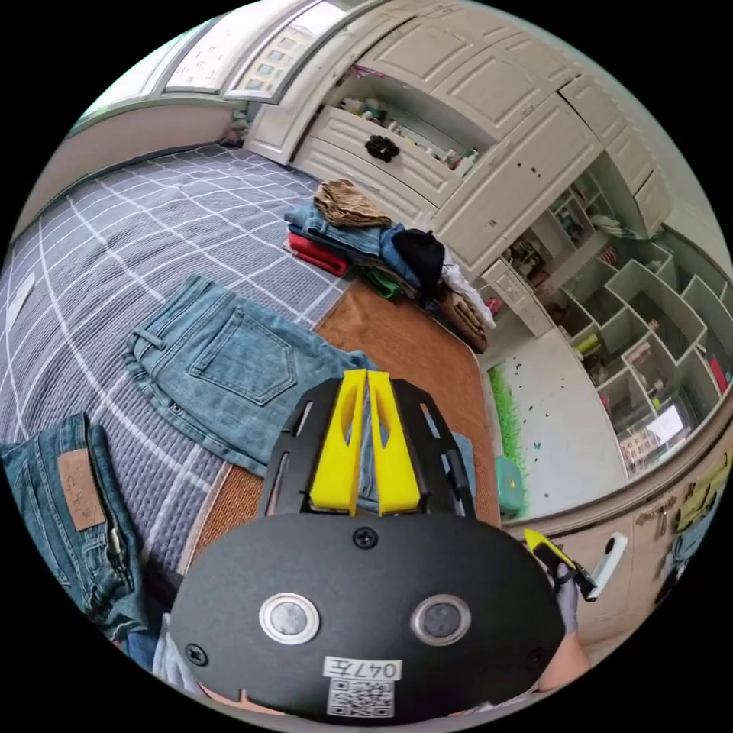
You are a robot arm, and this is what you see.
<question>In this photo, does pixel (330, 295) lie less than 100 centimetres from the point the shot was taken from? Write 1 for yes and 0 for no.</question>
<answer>1</answer>
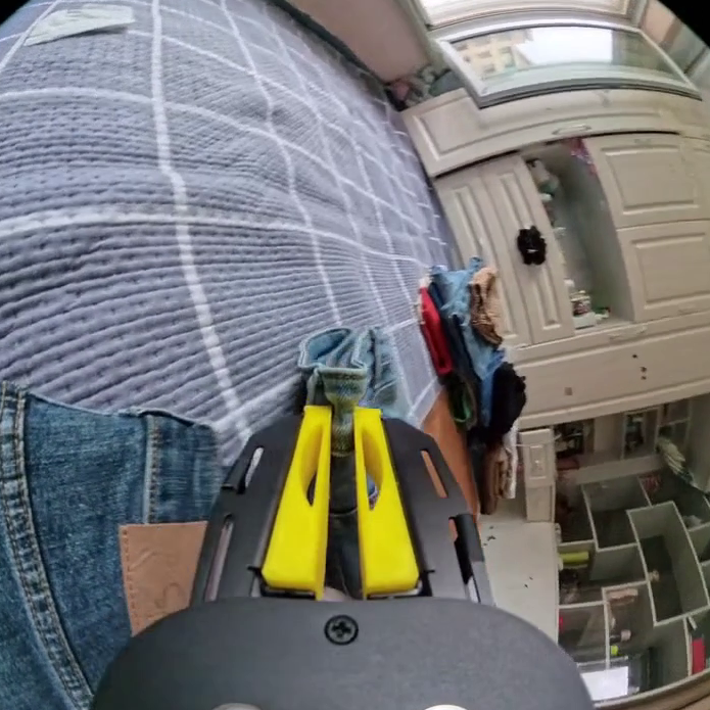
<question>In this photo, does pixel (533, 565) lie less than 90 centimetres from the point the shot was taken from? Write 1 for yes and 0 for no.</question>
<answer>0</answer>
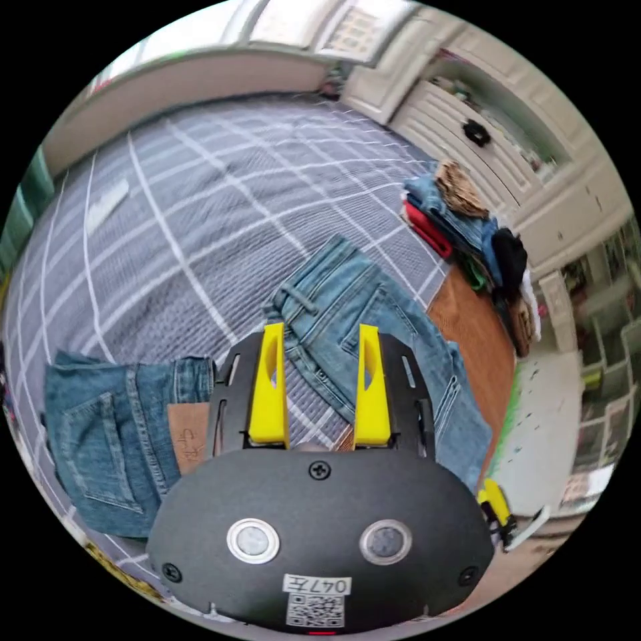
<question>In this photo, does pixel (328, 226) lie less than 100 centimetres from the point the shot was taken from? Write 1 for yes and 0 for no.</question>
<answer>1</answer>
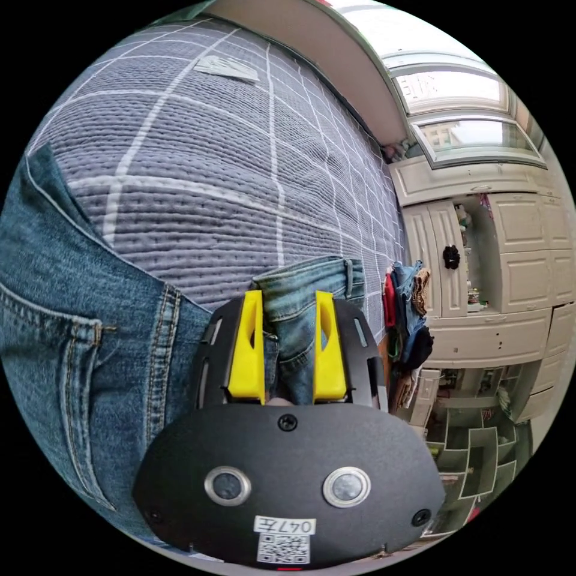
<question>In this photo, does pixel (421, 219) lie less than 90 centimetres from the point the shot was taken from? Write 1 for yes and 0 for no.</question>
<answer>0</answer>
